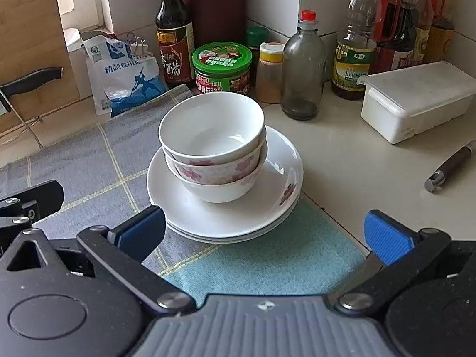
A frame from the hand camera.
1. Would a 0.1 m gap between the fingers be wide enough for one of the bottles? Answer in JSON.
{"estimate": true}
2. To reach the stacked plates @ 234,215, which vertical direction in the picture must the bottles travel? Answer in JSON.
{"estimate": "down"}
